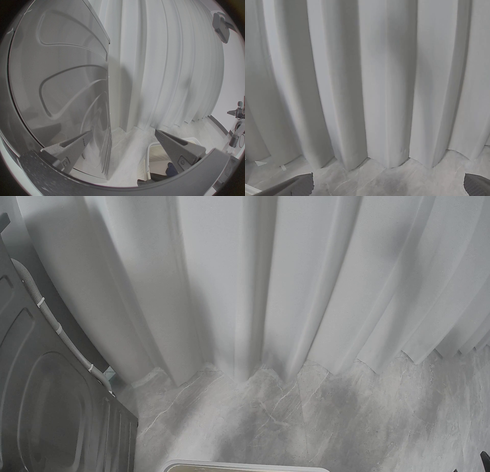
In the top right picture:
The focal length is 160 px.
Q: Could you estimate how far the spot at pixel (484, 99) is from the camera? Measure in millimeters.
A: around 580 mm
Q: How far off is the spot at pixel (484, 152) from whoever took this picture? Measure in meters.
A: around 0.756 m
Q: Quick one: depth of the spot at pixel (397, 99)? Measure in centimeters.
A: around 59.5 cm
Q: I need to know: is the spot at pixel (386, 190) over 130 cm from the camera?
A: nope
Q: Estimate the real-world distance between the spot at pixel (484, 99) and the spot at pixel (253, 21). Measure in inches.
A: around 39.6 in
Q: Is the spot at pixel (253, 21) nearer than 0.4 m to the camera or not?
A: nope
